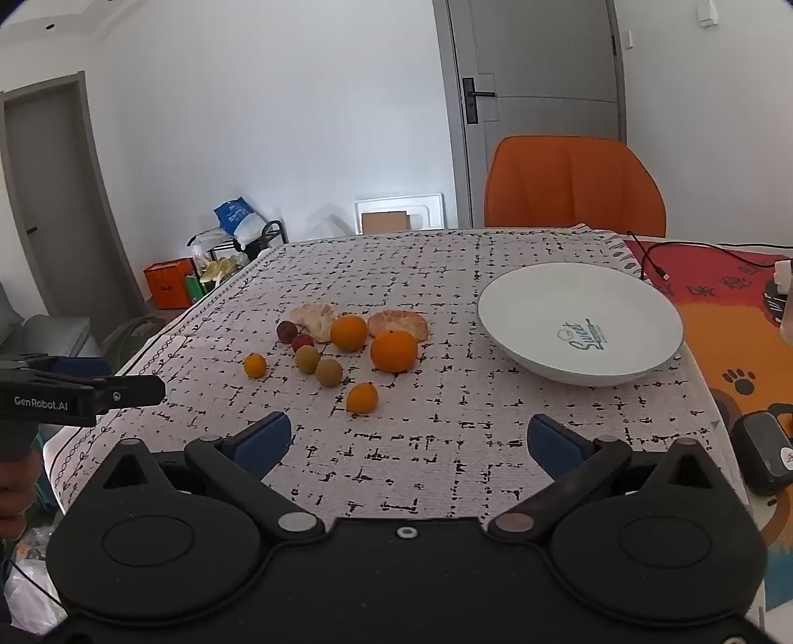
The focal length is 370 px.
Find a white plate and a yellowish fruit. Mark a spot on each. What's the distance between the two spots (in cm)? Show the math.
White plate: at (585, 325), depth ~ 35.2 cm
Yellowish fruit: at (362, 399), depth ~ 29.3 cm
Difference in the image plane ~ 22.8 cm
Depth difference = 35.2 - 29.3 = 5.9 cm
Distance = sqrt(difference in the image plane**2 + depth difference**2) = sqrt(22.8**2 + 5.9**2) = 23.6 cm
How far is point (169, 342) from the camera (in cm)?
44.1
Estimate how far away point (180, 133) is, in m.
1.770
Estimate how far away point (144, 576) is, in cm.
3.5
